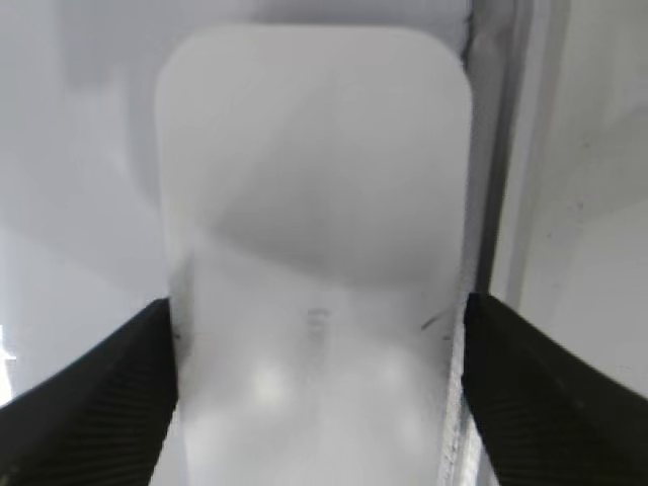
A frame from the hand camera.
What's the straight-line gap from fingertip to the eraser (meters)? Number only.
0.032
